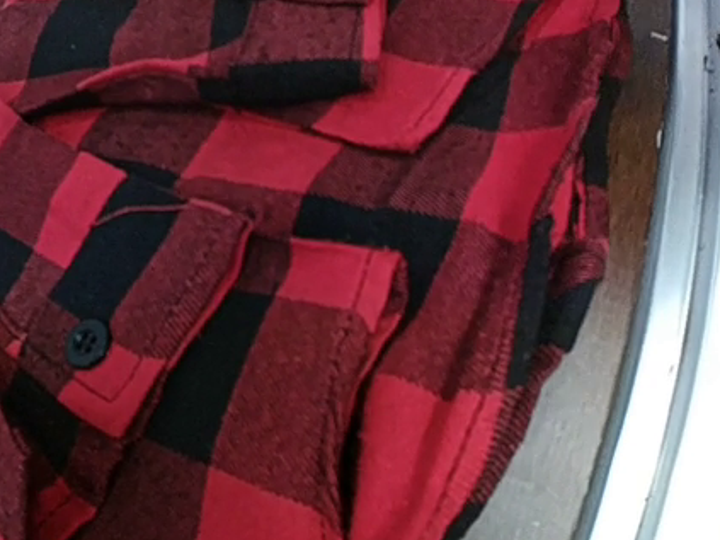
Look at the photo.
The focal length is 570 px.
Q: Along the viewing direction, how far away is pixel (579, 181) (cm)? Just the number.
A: 12.9
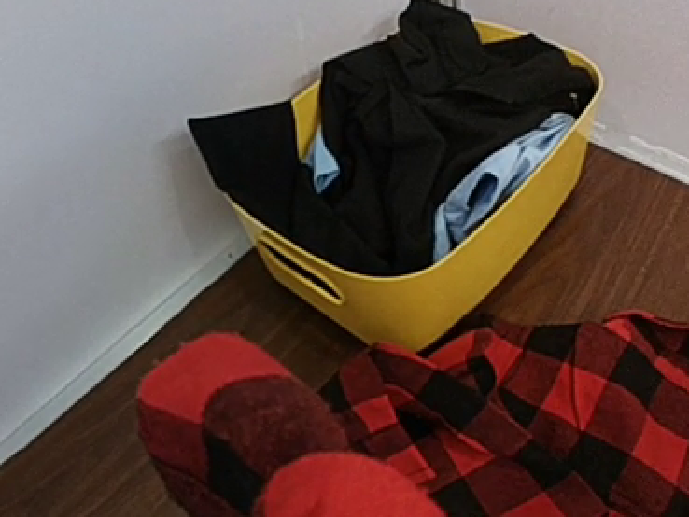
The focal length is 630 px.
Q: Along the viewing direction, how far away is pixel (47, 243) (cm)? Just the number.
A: 44.5
